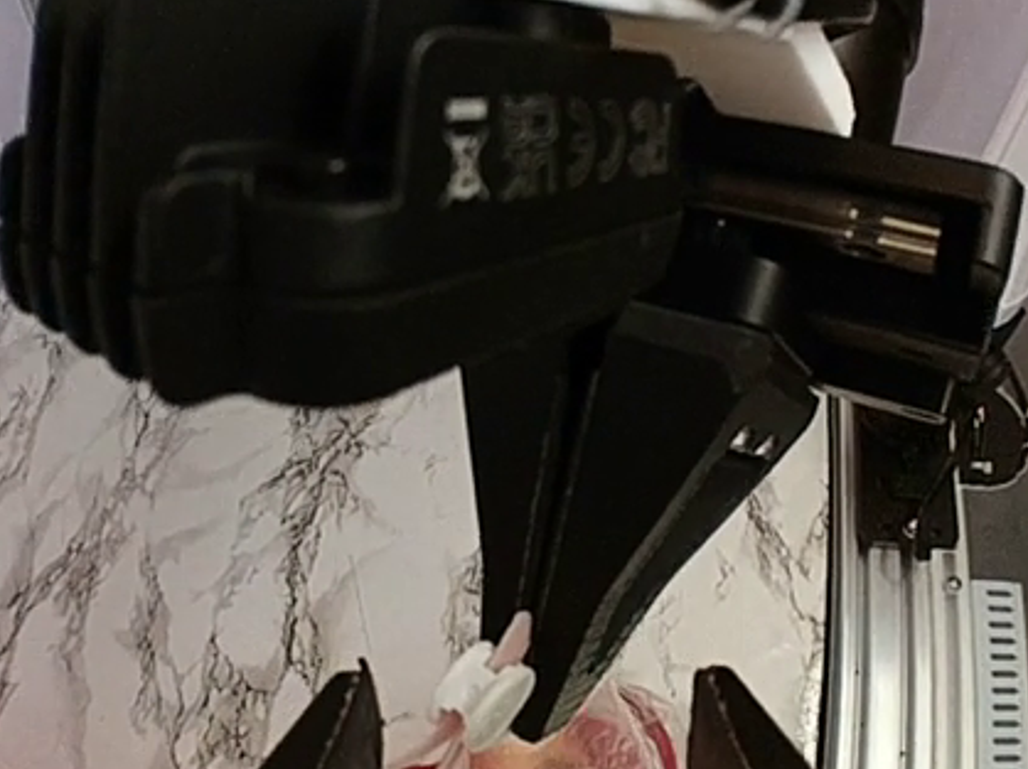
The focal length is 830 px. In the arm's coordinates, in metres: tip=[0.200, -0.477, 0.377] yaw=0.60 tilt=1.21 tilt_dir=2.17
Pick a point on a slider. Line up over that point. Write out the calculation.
Slider: at (495, 694)
Going straight down, the gripper lands: below the picture
Error right in the picture ~ -0.006 m
Error up in the picture ~ 0.009 m
Picture right, in the arm's axes = (cos(yaw), sin(yaw)) = (cos(0.60), sin(0.60)) = (0.825, 0.565)
Picture up, in the arm's axes = (-sin(yaw), cos(yaw)) = (-0.565, 0.825)
Move = error right * picture right + error up * picture up = -0.006 * (0.825, 0.565) + 0.009 * (-0.565, 0.825) = (-0.010, 0.004) m
Target = tip + move = (0.200, -0.477) + (-0.010, 0.004) = (0.190, -0.473) m
Length of the move = sqrt((-0.010)**2 + 0.004**2) = 0.011 m
Lined up to begin with (within 0.02 m)? 0.011 < 0.02, so yes
